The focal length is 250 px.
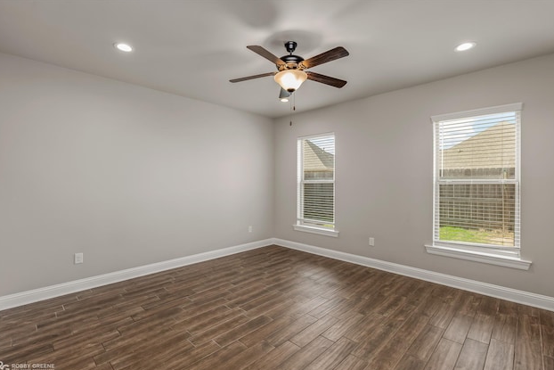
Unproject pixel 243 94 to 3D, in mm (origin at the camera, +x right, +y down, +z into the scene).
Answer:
(-538, -1438, 4049)

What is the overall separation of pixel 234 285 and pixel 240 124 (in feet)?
9.86

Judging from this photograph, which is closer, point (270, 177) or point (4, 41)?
point (4, 41)

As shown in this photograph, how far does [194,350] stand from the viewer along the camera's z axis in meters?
2.04

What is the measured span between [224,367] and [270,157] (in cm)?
419

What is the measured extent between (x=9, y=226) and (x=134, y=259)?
1.39m

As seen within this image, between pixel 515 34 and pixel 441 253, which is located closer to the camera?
pixel 515 34

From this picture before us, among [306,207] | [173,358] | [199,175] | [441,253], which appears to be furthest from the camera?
[306,207]

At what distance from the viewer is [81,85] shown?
3.18 meters

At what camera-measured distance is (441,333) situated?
2291 mm

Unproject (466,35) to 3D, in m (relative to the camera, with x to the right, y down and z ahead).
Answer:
(1.78, -1.41, 2.40)

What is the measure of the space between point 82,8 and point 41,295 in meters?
3.05

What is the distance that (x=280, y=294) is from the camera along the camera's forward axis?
10.1 feet

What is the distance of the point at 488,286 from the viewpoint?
3.08 m

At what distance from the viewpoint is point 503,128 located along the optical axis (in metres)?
3.06

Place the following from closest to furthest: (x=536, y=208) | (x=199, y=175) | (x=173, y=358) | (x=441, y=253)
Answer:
1. (x=173, y=358)
2. (x=536, y=208)
3. (x=441, y=253)
4. (x=199, y=175)

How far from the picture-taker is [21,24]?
223 cm

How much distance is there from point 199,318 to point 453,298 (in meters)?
2.91

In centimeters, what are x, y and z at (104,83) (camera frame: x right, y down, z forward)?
(-230, -135, 336)

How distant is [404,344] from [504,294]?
70.4 inches

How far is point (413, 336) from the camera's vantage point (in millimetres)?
2250

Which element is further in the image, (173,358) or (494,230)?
(494,230)

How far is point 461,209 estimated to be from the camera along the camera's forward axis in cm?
337
